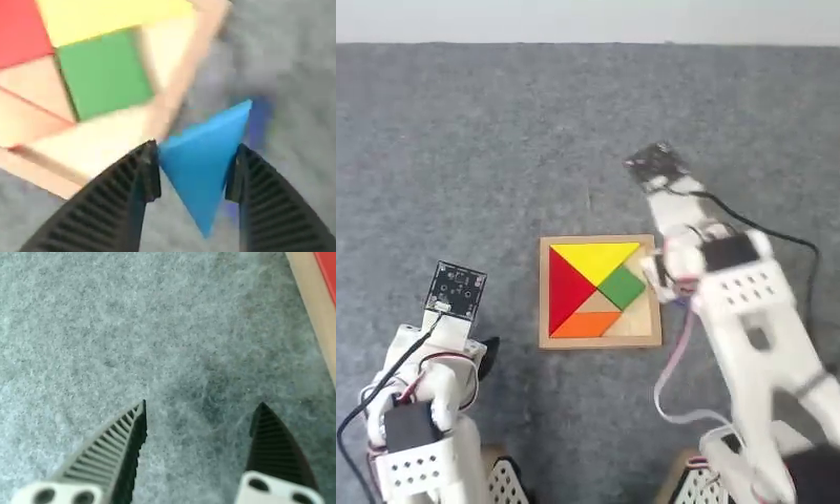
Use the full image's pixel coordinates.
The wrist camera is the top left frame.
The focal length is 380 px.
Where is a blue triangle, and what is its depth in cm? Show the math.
Location: (208, 159)
Edge pixels: (159, 145), (228, 168)
Size in the image = √((228 − 159)² + (168 − 145)²) = 73 px
Real size ≈ 2.4 cm
Depth = focal length × real size ÷ size in the image = 380 × 2.4 ÷ 73 = 12.5 cm
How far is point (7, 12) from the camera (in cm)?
17.1
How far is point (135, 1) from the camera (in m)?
0.176
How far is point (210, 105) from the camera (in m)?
0.194
